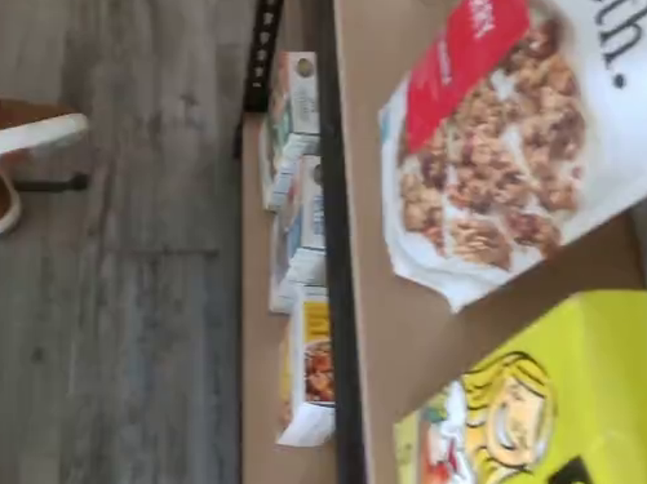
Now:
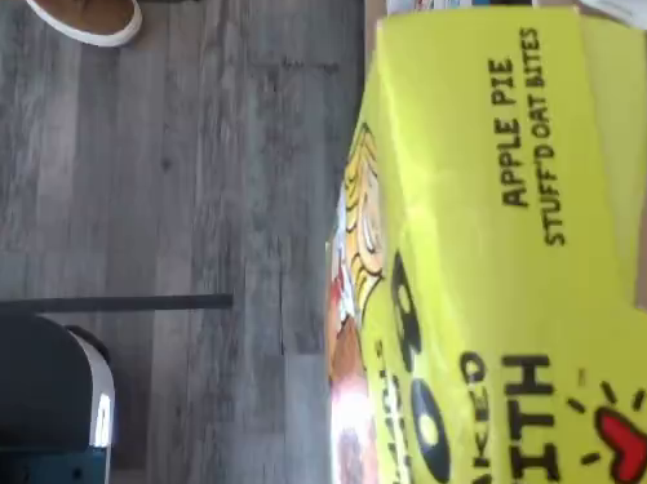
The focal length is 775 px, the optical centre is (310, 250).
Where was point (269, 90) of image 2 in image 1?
[149, 278]
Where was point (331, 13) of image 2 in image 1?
[212, 203]
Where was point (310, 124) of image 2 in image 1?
[190, 311]
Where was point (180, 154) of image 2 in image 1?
[53, 344]
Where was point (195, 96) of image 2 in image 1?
[73, 284]
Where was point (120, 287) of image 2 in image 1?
out of view
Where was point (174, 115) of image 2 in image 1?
[50, 304]
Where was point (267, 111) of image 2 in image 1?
[147, 299]
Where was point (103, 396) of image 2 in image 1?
out of view
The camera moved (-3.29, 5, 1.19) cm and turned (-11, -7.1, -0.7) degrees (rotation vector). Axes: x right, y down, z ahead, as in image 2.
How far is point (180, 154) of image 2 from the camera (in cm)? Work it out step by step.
Same point in image 1: (53, 344)
Lens distortion: small
With the camera's turn undone = (53, 344) rotated by (11, 7.1, 0.7) degrees = (157, 191)
Disparity in y = 191 - 154 = 37 px
Pixels from centre = 191 - 250 = -59 px
Depth = (focal length * move down - pixels from centre * move ahead) / disparity = (775 * 5 - (-59) * 1.19) / 37 = (3875 - (-70.21)) / 37 = 3945.21 / 37 = 106.6 cm
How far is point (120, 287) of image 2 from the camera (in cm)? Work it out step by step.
Same point in image 1: out of view, so can't triangulate
Depth: about 103.1 cm
